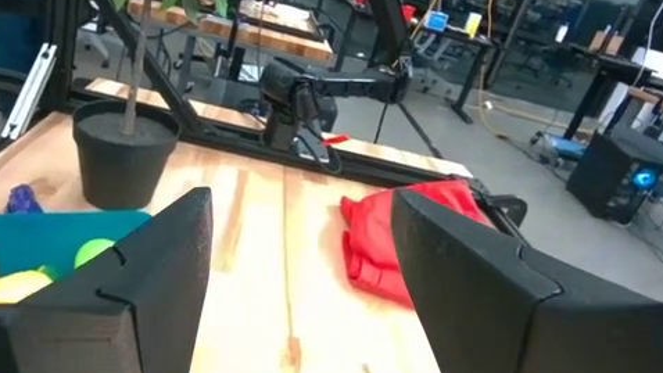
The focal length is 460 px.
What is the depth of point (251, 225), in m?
0.561
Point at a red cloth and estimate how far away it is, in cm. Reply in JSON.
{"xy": [366, 240], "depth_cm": 54.4}
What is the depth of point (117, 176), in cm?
48.9
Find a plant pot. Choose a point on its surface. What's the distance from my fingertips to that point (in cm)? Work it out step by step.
Where the fingertips would meet: pixel (313, 207), depth ~ 10.9 cm
Plant pot: pixel (124, 160), depth ~ 47.4 cm
Forward = object depth - fingertip depth = 47.4 - 10.9 = 36.5 cm
Right of the fingertips ~ -16.2 cm
Down from the fingertips ~ 1.3 cm
Total distance = sqrt(forward**2 + right**2 + down**2) = sqrt(36.5**2 + (-16.2)**2 + 1.3**2) = 40.0 cm
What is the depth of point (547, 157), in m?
3.751
